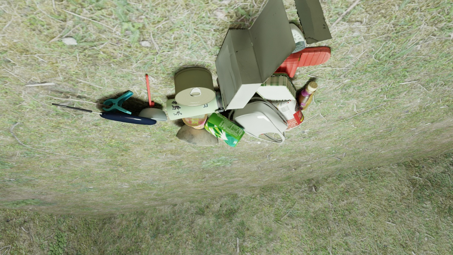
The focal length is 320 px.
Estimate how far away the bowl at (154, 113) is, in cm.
120.2
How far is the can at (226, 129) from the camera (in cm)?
124.9
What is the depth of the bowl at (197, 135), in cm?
135.7
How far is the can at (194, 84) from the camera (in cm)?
104.0
